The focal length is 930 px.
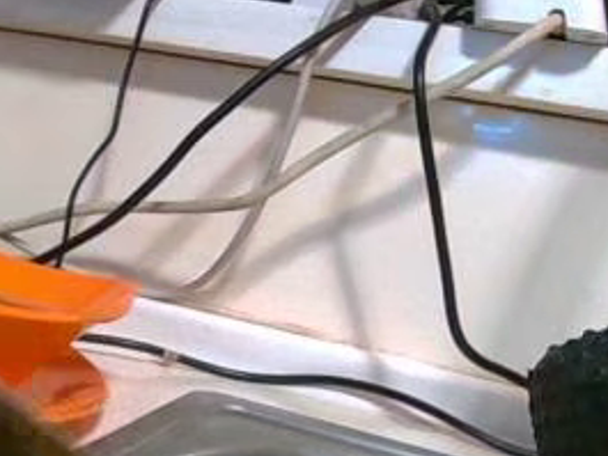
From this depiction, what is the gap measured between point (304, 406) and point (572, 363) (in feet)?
1.587

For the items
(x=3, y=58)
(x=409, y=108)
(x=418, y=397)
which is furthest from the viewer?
(x=3, y=58)

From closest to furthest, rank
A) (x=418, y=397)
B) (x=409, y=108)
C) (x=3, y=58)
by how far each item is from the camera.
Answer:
(x=409, y=108) → (x=418, y=397) → (x=3, y=58)

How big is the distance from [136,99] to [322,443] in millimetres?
275

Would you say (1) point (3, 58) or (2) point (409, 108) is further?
(1) point (3, 58)

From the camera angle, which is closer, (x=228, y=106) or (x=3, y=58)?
(x=228, y=106)

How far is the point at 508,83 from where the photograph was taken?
1.822 ft

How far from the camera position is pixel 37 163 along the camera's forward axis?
2.162ft

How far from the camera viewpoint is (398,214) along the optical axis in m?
0.602

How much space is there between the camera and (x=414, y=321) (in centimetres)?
60.1

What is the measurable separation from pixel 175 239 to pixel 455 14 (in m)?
0.237

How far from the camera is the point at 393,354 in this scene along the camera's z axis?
60.4 cm

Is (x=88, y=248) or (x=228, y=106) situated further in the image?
(x=88, y=248)

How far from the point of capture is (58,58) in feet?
2.144

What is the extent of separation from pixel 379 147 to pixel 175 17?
15.6 centimetres

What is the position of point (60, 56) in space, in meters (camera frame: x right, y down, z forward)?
(-0.173, -0.121, 0.653)

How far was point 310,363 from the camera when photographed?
60.2 centimetres

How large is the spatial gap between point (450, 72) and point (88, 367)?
0.267 metres

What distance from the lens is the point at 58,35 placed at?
645mm

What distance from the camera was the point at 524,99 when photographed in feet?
1.823

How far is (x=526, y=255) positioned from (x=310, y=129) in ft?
0.508

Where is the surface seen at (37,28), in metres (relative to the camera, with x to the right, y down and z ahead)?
(-0.184, -0.137, 0.636)

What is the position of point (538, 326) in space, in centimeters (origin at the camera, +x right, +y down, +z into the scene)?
(14.2, 6.1, 58.1)
